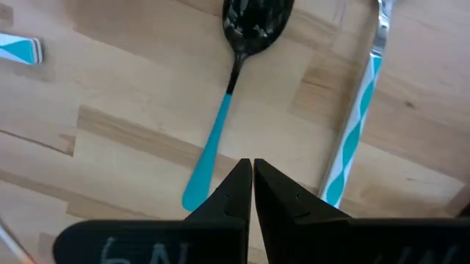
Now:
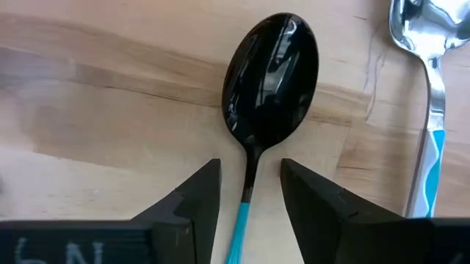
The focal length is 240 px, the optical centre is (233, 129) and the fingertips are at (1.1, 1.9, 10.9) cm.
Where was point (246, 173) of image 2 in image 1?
[232, 72]
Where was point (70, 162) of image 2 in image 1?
[102, 44]
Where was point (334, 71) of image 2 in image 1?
[313, 1]
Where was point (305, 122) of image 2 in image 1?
[283, 39]
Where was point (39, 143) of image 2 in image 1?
[78, 23]
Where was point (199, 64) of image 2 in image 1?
out of view
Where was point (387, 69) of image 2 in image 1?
[352, 6]
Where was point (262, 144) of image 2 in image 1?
[247, 51]
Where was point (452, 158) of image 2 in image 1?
[385, 87]
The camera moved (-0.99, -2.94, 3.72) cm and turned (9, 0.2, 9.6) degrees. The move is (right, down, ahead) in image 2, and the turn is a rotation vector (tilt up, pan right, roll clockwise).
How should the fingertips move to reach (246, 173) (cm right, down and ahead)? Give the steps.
Same point in image 1: (232, 72)
Lens distortion: small
With the camera's turn undone = (232, 72) rotated by (-9, -0.2, -9.6) degrees = (225, 112)
Parallax in y = 112 − 173 = -61 px
Pixels from centre = 112 − 129 = -17 px
Depth = (focal length × move down − pixels from centre × move ahead) ÷ parallax = (240 × (-2.94) − (-17) × 3.72) ÷ (-61) = (-705.6 − (-63.24)) ÷ (-61) = -642.36 ÷ (-61) = 10.5 cm
Right of the camera = (x − centre x) × depth ÷ focal length = (246 − 233) × 10.5 ÷ 240 = 0.6 cm
Down from the camera = (y − centre y) × depth ÷ focal length = (173 − 129) × 10.5 ÷ 240 = 1.9 cm
Offset = (right, down, depth) − fingertips = (0.6, 1.9, 10.5) − (1.1, 1.9, 10.9) = (-0.5, 0.0, -0.4) cm
Would the fingertips close on that exact spot? yes
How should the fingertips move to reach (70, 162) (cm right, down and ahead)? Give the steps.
Same point in image 1: (102, 44)
Lens distortion: small
With the camera's turn undone = (102, 44) rotated by (-9, -0.2, -9.6) degrees = (97, 106)
Parallax in y = 106 − 162 = -56 px
Pixels from centre = 106 − 129 = -23 px
Depth = (focal length × move down − pixels from centre × move ahead) ÷ parallax = (240 × (-2.94) − (-23) × 3.72) ÷ (-56) = (-705.6 − (-85.56)) ÷ (-56) = -620.04 ÷ (-56) = 11.1 cm
Right of the camera = (x − centre x) × depth ÷ focal length = (70 − 233) × 11.1 ÷ 240 = -7.5 cm
Down from the camera = (y − centre y) × depth ÷ focal length = (162 − 129) × 11.1 ÷ 240 = 1.5 cm
Offset = (right, down, depth) − fingertips = (-7.5, 1.5, 11.1) − (1.1, 1.9, 10.9) = (-8.6, -0.4, 0.2) cm
Would the fingertips close on that exact spot? no
